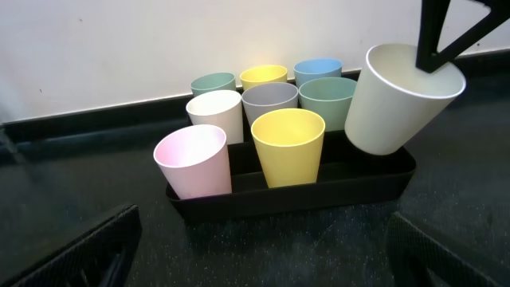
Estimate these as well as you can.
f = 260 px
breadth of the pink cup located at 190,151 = 0.07 m
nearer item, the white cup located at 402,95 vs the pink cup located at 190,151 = the white cup
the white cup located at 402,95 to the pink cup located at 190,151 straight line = 0.23 m
